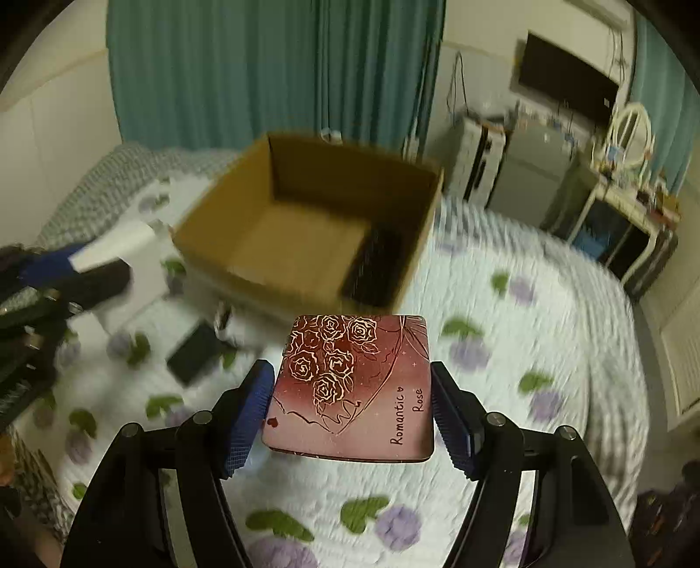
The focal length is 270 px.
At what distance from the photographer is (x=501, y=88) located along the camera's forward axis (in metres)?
1.21

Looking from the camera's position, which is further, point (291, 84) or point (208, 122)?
point (291, 84)

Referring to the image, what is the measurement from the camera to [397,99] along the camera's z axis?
164.8cm

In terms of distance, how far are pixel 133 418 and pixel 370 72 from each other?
226.9 centimetres

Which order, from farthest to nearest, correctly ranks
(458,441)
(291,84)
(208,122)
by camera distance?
(291,84)
(208,122)
(458,441)

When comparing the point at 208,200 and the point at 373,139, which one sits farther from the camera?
the point at 373,139

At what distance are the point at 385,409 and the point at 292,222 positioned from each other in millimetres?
313

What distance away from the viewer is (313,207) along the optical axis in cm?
36.7

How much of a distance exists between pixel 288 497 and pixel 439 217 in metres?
0.40

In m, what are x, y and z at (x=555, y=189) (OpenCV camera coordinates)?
(1.298, -0.653, 1.240)

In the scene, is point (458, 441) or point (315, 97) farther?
point (315, 97)

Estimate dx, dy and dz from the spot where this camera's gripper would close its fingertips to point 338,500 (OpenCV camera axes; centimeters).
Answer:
(-1.0, 13.9, 4.9)

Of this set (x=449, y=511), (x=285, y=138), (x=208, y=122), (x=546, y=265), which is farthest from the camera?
(x=208, y=122)

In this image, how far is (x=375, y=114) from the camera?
177.7 cm

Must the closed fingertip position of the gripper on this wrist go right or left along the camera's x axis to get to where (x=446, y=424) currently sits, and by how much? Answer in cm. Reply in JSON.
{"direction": "right", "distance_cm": 3.2}

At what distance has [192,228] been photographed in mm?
237

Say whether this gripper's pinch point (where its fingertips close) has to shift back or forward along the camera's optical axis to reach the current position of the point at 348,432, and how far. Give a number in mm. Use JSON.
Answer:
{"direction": "back", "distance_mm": 43}

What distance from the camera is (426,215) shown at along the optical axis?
23.0cm

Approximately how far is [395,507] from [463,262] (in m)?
0.30

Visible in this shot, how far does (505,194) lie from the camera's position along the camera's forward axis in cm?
141.3

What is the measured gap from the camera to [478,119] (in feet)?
4.06

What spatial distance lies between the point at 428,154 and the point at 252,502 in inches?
86.73

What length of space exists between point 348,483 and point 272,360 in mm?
136

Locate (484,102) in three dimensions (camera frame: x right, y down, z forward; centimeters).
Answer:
(81.2, -115.2, 116.7)

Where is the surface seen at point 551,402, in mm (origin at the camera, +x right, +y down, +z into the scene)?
(230, 125, 225)

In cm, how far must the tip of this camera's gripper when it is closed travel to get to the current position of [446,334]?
19.0

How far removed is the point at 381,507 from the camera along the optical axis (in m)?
0.17
